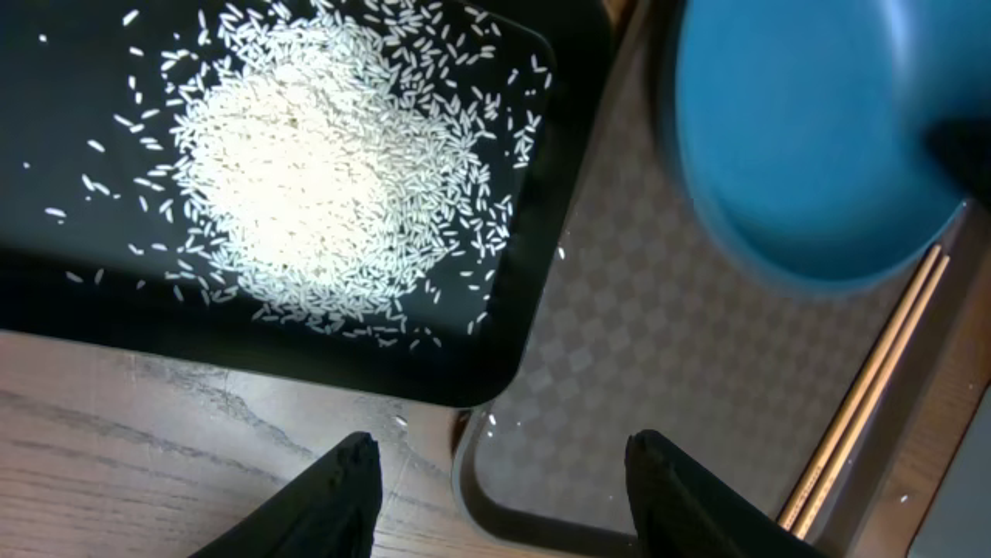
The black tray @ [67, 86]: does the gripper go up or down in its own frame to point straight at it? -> up
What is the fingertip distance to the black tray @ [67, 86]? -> 22.3 centimeters
